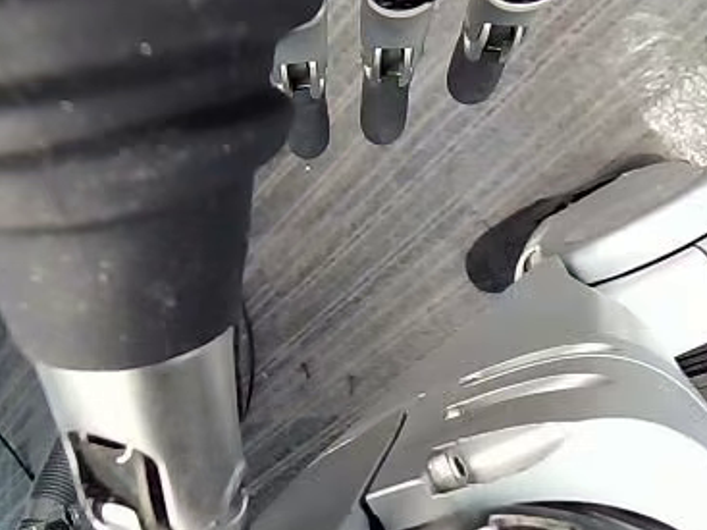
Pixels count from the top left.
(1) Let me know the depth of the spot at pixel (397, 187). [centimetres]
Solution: 64.9cm
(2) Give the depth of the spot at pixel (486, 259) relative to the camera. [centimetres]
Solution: 62.0cm
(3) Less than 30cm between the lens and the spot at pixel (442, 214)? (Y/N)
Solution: N
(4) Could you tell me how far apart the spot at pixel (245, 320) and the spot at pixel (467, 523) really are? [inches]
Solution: 25.6in
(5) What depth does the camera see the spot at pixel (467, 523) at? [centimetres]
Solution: 10.0cm
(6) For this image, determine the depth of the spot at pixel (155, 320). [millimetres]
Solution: 58mm
